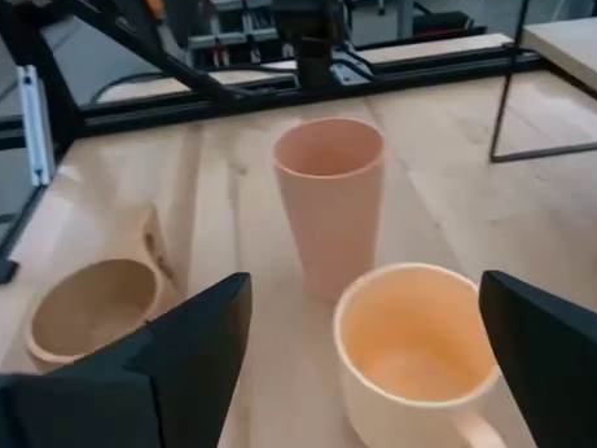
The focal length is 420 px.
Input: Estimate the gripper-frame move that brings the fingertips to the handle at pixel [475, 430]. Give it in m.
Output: It's 0.056 m right, 0.097 m down and 0.043 m forward.
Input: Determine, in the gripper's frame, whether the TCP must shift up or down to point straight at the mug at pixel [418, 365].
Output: For pointing at the mug at pixel [418, 365], the required vertical shift in the gripper's frame is down.
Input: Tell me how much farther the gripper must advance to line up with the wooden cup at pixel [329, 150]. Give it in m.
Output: Looks like 0.216 m.
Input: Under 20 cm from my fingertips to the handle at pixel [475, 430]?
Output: Yes
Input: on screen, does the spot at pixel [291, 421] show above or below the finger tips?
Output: In the 2D image, the spot at pixel [291, 421] is below the finger tips.
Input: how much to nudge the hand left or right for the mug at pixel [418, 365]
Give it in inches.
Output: Roughly 2.0 in right.
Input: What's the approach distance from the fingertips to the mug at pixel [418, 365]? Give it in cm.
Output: 13.0 cm or so.
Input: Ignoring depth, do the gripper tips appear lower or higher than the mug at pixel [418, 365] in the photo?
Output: In the photo, the gripper tips appear higher than the mug at pixel [418, 365].
